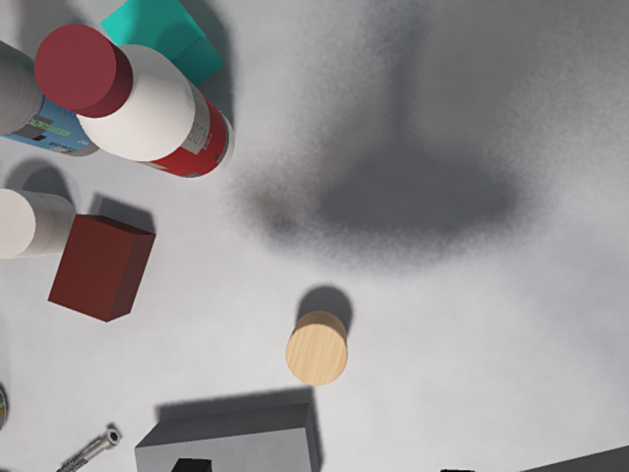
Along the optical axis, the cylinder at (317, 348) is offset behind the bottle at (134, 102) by 0.07 m.
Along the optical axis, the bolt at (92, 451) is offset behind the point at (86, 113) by 0.12 m.
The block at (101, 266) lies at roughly 0.26 m from the camera.
